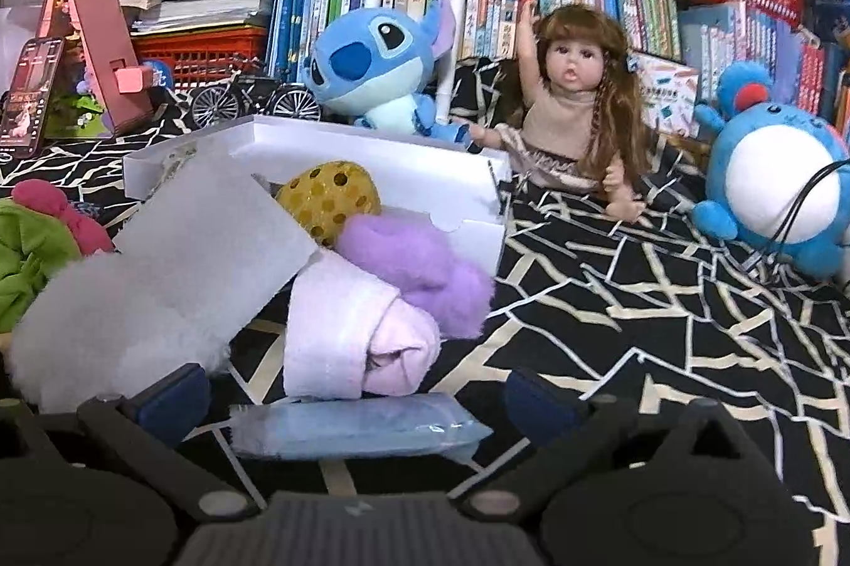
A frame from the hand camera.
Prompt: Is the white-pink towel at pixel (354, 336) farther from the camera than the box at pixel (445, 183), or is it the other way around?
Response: The box lies farther out.

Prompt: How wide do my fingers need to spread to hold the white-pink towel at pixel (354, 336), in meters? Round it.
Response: About 0.06 m across.

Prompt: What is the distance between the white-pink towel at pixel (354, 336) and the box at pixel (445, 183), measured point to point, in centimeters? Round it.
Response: Around 31 cm.

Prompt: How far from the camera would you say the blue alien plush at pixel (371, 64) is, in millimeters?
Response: Somewhere near 471 mm.

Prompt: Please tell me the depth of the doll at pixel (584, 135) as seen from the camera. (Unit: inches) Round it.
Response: Close to 19 in.

